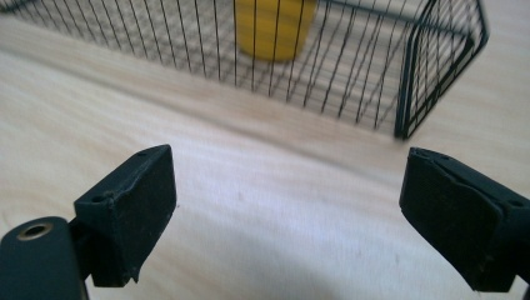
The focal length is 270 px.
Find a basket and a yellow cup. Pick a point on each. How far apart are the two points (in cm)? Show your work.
Basket: pixel (385, 51), depth ≈ 24.6 cm
Yellow cup: pixel (281, 24), depth ≈ 19.7 cm
Gap across the image ≈ 9.8 cm
Depth gap = 24.6 − 19.7 = 4.9 cm
Straight-line distance = √(gap across the image² + depth gap²) = √(9.8² + 4.9²) = 11.0 cm
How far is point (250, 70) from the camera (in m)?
0.22
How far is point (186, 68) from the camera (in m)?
0.22
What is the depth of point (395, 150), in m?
0.18
